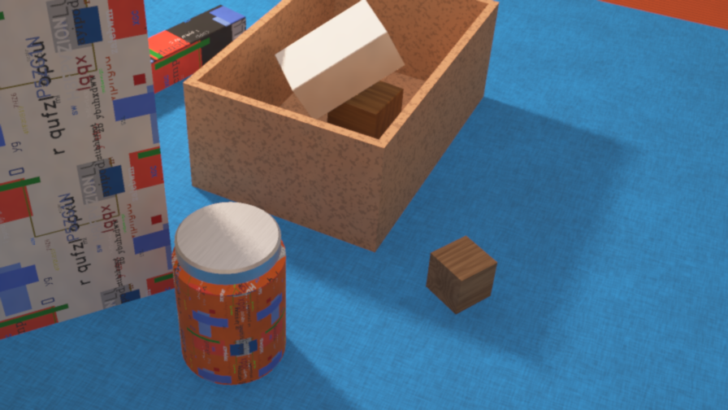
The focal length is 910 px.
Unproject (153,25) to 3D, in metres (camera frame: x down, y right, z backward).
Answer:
(-0.223, -0.263, -1.136)

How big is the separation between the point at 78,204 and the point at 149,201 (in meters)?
0.056

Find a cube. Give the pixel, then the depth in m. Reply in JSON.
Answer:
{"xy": [461, 274], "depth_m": 0.768}

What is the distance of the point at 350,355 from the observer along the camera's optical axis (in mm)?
747

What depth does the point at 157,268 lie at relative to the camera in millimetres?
770

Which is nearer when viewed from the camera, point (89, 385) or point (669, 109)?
point (89, 385)

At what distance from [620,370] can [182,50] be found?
0.585 meters

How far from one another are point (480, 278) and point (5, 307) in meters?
0.388

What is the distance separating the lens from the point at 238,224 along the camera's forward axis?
67.4 centimetres

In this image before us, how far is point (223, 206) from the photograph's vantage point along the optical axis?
0.689 metres

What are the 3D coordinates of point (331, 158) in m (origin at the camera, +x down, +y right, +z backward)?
(-0.041, -0.028, -0.798)

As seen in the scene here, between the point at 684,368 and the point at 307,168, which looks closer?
the point at 684,368

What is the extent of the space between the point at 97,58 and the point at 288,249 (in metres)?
0.281

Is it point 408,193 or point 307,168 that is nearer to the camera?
point 307,168

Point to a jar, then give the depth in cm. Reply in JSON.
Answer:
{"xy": [230, 292], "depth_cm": 64.6}

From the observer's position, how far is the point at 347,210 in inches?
32.55

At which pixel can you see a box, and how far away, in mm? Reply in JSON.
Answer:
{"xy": [339, 59], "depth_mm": 878}

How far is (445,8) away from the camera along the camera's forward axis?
1.000 m

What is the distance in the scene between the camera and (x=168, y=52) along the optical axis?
3.319ft

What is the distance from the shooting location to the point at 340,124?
3.096 ft
